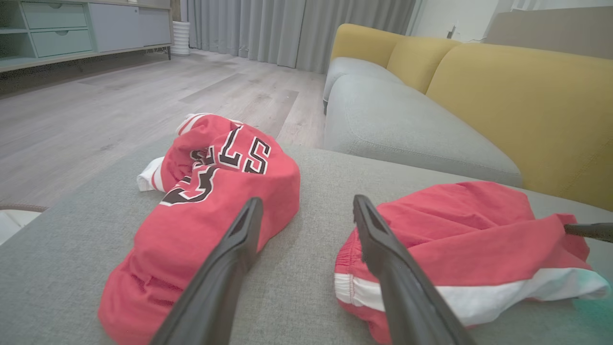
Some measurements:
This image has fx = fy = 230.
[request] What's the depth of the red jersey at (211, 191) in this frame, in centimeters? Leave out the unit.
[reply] 19.7
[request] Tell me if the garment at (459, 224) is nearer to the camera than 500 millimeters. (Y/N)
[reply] Y
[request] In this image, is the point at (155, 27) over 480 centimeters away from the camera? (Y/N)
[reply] N
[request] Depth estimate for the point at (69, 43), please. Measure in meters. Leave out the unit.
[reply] 1.461
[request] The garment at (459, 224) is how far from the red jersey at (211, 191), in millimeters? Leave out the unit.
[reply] 231
